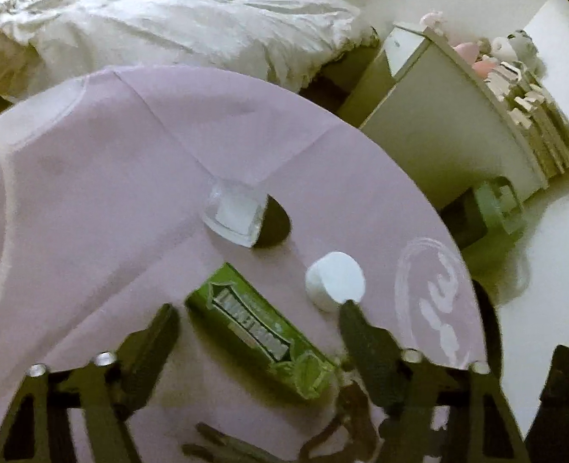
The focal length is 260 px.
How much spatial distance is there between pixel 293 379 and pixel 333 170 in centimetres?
17.5

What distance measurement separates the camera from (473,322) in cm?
24.1

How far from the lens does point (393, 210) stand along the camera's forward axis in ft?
0.800

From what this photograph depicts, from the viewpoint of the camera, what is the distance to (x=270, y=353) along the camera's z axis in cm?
10.6

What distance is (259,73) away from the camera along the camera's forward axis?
1.588ft

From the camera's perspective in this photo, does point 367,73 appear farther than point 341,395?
Yes

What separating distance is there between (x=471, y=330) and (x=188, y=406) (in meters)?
0.302

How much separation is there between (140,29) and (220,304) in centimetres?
49.1

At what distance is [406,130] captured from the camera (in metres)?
0.620

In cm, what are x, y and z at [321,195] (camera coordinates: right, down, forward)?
(2.9, -2.8, 20.2)

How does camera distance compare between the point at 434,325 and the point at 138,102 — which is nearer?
the point at 138,102

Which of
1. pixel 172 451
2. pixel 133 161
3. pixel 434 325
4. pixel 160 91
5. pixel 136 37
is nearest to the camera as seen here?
pixel 172 451

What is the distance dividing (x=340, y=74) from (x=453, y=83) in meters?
1.233

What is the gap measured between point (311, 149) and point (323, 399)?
0.196m

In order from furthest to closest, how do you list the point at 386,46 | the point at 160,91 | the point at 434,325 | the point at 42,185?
the point at 386,46 → the point at 434,325 → the point at 160,91 → the point at 42,185

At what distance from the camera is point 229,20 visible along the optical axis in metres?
0.464

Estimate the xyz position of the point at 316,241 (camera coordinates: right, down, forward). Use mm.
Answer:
(22, 7, 178)

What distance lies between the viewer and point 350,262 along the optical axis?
0.163 m

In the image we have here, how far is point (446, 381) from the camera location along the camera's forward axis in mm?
61

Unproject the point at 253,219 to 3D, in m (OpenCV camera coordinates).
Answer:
(-0.019, -0.008, 0.162)

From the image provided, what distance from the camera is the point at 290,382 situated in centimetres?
10.5

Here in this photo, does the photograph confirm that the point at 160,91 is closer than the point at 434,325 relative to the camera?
Yes

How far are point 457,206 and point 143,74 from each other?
0.763 metres
